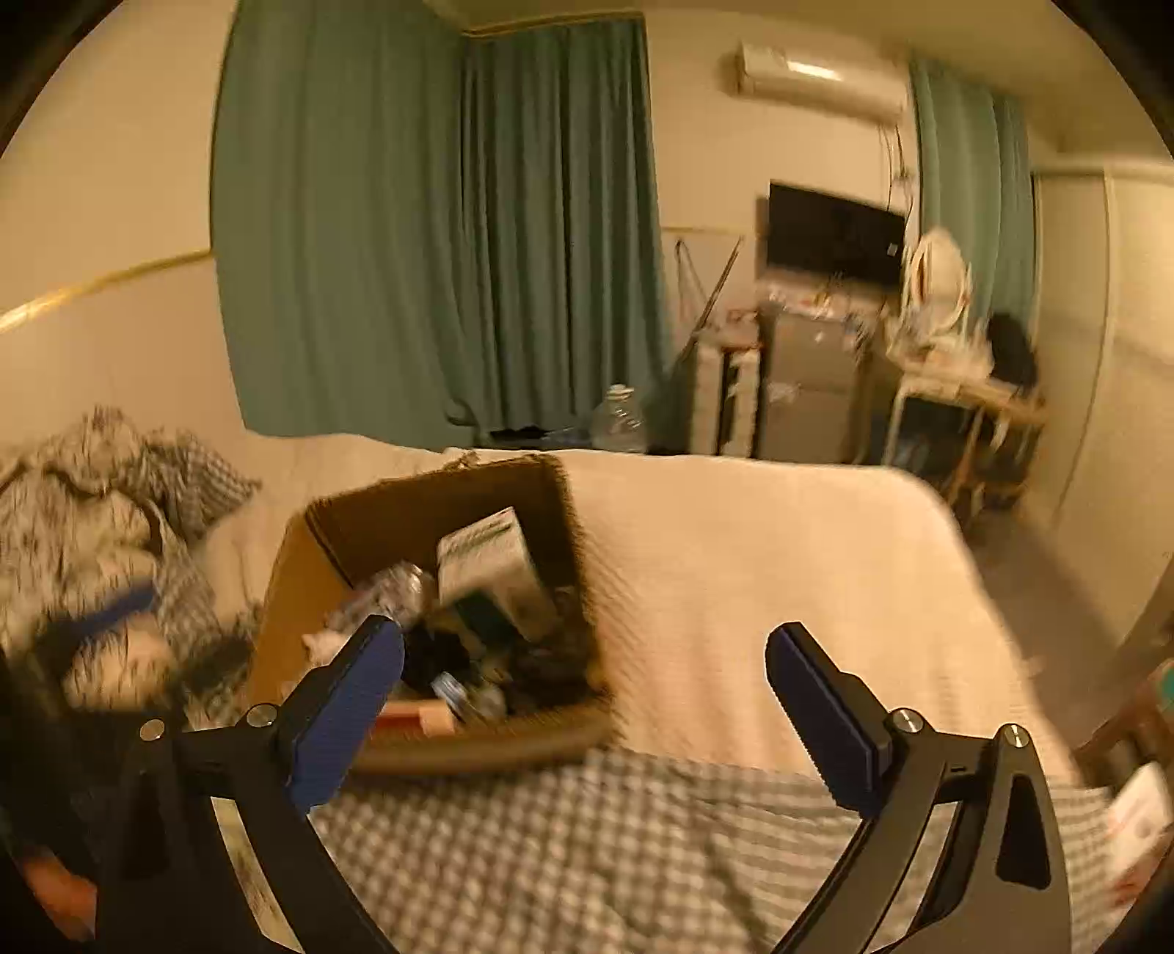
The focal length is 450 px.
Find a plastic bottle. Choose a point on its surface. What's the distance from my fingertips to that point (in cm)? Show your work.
Where the fingertips would meet: pixel (588, 620), depth ≈ 12.9 cm
Plastic bottle: pixel (617, 422), depth ≈ 174.3 cm
Forward = object depth - fingertip depth = 174.3 - 12.9 = 161.4 cm
Right of the fingertips ≈ 12.5 cm
Down from the fingertips ≈ -32.1 cm
Distance = √(forward² + right² + down²) = √(161.4² + 12.5² + (-32.1)²) = 165.0 cm
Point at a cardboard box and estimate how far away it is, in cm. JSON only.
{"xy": [344, 538], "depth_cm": 39.8}
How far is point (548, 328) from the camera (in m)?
2.13
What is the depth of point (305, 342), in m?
1.00
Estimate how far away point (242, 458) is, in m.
0.74
